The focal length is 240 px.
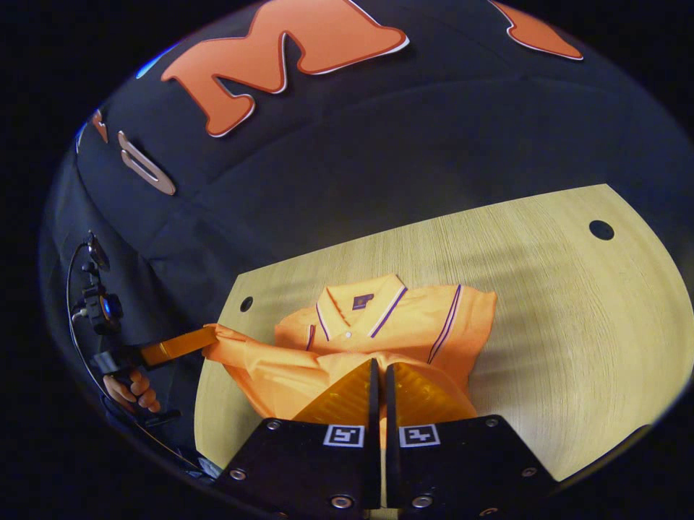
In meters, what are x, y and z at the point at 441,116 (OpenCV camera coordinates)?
(0.131, -0.246, 0.264)

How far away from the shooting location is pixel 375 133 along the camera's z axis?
0.31m

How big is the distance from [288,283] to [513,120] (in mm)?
590

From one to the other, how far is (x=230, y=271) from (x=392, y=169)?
634 millimetres

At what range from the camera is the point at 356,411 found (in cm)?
8.2

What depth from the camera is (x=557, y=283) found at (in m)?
0.23

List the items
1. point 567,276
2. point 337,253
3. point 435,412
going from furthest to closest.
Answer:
point 337,253, point 567,276, point 435,412

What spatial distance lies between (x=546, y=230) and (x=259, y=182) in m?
0.54

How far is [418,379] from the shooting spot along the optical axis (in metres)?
0.11

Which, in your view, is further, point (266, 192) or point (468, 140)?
point (266, 192)

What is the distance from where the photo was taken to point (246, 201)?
459 mm

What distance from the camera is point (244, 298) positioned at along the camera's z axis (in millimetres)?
596

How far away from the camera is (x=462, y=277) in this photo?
1.071 ft

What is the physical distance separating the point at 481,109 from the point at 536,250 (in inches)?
10.65

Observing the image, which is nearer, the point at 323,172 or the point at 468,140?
the point at 468,140

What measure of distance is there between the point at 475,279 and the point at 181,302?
3.132 feet

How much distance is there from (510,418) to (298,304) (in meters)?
0.43

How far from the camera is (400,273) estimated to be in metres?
0.40

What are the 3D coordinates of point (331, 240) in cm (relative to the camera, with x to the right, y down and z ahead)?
(-3.7, -5.2, 53.9)

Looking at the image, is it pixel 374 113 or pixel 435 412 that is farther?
pixel 374 113

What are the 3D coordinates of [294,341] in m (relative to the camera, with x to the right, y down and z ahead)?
(-0.098, 0.165, 0.388)

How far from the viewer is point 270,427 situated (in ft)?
0.20

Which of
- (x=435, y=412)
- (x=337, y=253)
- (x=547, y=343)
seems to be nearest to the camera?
(x=435, y=412)
